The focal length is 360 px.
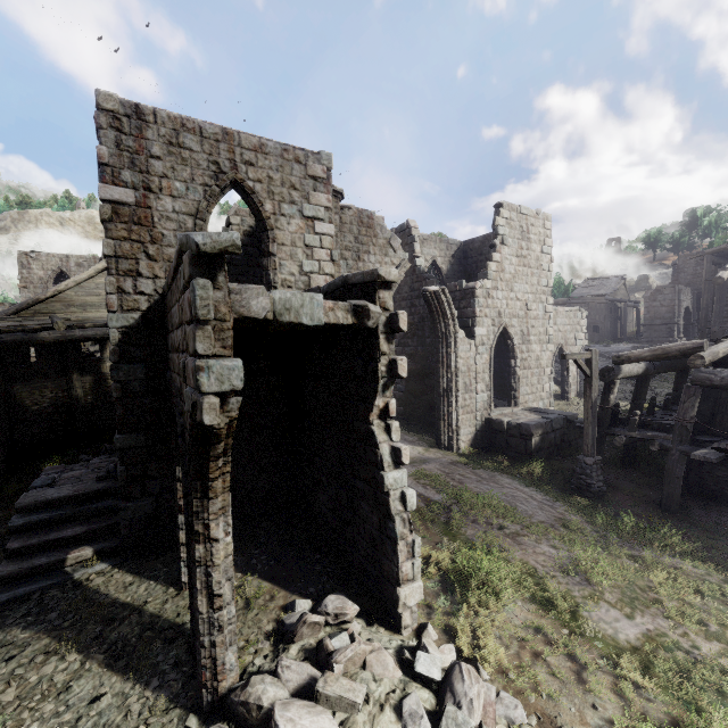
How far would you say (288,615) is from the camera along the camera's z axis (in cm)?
688

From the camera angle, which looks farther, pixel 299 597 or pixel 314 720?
pixel 299 597

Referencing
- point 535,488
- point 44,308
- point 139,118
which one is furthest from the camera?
point 44,308

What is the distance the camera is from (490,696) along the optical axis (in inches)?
205

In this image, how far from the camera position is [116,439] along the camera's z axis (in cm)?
860

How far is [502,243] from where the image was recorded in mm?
16703

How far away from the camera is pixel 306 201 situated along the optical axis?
11.0 meters

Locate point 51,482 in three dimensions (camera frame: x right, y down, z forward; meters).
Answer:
(-9.19, 3.50, 10.72)

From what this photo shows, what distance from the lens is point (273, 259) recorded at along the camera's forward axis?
412 inches

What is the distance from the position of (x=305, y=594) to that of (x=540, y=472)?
9997mm

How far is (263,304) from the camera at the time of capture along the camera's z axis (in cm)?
473

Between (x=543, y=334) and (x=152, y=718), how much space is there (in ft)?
63.5

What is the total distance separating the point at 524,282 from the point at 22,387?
76.8ft

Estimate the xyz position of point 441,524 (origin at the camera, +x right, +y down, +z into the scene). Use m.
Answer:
(2.15, 4.43, 10.02)

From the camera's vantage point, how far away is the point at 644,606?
7.26 metres

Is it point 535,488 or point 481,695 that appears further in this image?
point 535,488

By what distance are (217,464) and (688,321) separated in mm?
51109

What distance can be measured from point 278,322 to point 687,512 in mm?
13507

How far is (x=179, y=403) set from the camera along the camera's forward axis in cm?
648

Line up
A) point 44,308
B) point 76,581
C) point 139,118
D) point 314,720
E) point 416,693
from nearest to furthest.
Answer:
point 314,720
point 416,693
point 76,581
point 139,118
point 44,308

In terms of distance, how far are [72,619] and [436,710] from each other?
7.09 m

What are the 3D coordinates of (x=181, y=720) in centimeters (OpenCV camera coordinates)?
(-266, 520, 531)
